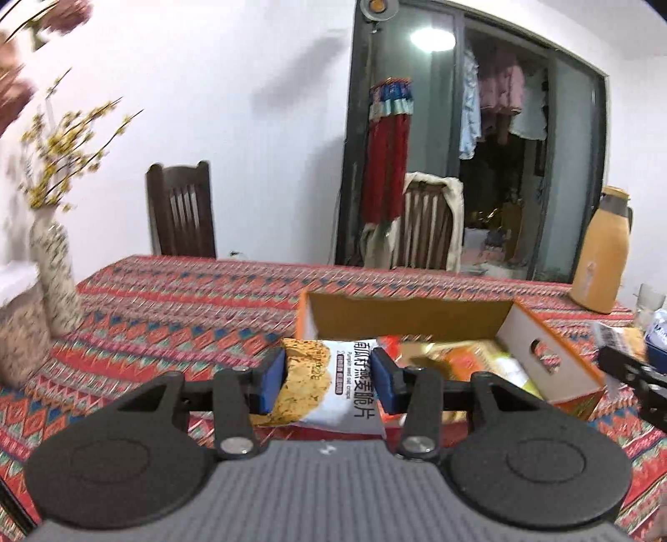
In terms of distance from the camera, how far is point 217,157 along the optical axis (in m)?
1.26

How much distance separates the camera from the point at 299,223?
1.95 m

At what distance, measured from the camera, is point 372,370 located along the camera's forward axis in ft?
0.43

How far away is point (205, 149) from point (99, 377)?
42.22 inches

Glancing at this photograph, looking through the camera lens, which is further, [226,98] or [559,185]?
[559,185]

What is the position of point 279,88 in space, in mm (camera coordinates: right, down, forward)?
(-305, -1159, 1639)

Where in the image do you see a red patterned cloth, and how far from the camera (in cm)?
(175, 309), 46.0 cm

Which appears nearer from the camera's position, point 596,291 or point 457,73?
point 596,291

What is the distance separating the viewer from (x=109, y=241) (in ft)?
1.96

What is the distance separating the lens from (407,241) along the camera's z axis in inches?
65.64

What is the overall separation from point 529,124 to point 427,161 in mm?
1467

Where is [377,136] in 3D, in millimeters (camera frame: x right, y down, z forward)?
(237, -705, 1430)

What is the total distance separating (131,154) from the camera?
24.88 inches

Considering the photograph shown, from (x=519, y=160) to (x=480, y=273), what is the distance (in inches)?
69.30

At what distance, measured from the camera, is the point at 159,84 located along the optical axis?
0.66 metres

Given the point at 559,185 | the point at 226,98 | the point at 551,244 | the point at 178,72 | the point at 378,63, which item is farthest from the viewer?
the point at 551,244

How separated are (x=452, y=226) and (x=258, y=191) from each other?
117.4cm

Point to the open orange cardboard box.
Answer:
(546,359)

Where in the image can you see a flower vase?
[54, 275]

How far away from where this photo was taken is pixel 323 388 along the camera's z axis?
128 millimetres
